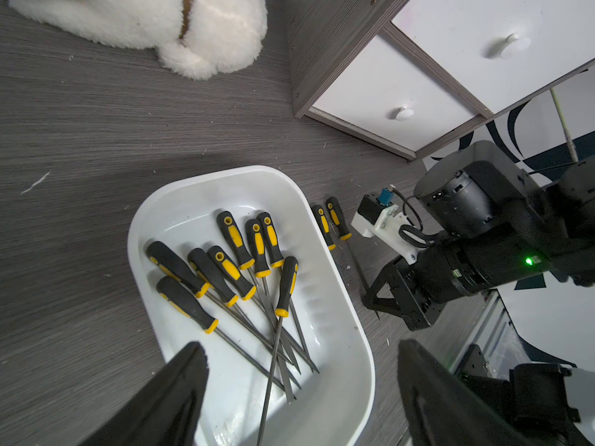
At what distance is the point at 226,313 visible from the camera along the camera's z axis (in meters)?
0.244

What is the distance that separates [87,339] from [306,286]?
0.638 feet

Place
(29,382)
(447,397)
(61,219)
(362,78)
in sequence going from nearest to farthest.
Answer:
(447,397)
(29,382)
(61,219)
(362,78)

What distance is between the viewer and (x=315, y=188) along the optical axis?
0.375 metres

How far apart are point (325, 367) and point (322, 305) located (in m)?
0.066

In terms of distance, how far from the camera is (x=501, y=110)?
426 millimetres

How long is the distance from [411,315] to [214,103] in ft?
1.089

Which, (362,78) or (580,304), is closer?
(362,78)

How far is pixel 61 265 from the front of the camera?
0.191 meters

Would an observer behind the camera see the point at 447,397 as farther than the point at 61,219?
No

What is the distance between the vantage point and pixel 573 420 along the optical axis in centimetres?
28.9

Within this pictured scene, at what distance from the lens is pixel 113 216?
0.718ft

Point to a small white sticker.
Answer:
(456, 272)

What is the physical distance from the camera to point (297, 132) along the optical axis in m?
0.388

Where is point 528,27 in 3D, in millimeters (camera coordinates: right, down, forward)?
(274, -218, 287)

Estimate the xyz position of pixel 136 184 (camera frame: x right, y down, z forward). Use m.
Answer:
(-0.154, -0.034, 0.236)

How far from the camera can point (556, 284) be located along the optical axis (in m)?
0.561

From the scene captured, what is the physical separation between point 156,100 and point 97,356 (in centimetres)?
23.4
